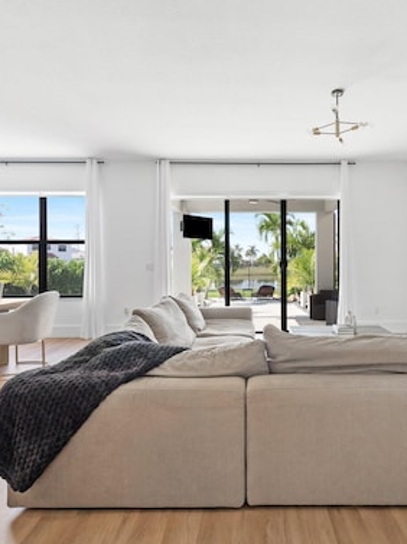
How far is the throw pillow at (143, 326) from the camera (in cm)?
348.5
